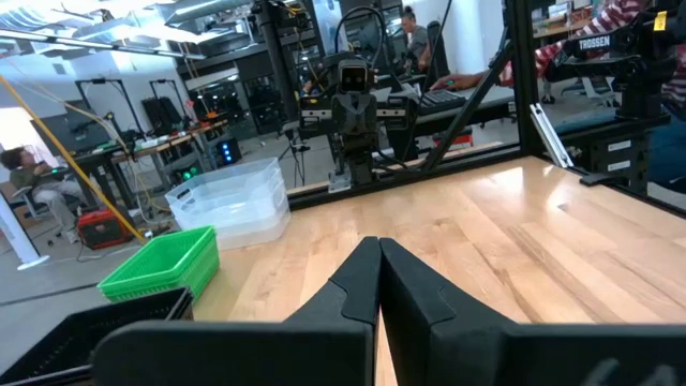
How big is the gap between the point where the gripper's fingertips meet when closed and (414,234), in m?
0.430

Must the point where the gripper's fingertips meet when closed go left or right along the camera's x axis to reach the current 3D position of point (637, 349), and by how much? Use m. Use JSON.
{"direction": "right", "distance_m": 0.020}

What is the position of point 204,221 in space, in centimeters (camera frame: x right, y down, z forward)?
(-26.0, 4.6, 63.4)

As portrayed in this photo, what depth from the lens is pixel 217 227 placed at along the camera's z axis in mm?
636

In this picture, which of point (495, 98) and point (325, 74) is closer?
point (325, 74)

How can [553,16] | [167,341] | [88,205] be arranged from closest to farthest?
[167,341] → [553,16] → [88,205]

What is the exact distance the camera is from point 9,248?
4.510 meters

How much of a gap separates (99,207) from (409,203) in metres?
4.699

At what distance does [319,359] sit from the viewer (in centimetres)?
3.6

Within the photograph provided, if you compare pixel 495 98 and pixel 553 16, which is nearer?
pixel 495 98

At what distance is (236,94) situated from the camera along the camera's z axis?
4662 mm

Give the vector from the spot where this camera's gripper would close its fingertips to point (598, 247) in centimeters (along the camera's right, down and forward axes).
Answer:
(27.3, 3.8, 27.6)

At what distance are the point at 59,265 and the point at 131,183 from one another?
1202mm

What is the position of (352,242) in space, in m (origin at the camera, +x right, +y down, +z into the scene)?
(0.010, 0.074, 0.553)

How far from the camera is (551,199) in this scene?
1.702 feet

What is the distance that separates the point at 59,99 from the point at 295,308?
16.224 feet

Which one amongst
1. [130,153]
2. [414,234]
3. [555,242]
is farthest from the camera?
[130,153]

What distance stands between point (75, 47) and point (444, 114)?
4.751m

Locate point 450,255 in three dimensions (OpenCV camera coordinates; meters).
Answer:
(0.135, 0.077, 0.447)

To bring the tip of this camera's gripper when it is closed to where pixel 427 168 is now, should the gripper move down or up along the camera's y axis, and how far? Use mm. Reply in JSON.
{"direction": "up", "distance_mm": 78}

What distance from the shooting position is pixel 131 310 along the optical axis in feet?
1.319

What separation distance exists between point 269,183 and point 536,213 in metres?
0.438

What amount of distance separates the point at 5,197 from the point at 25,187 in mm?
245

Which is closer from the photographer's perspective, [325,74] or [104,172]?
[325,74]

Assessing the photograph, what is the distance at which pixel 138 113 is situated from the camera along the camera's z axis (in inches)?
169.55

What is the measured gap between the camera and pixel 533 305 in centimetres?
32.9

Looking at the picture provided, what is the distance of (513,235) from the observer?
1.490 feet
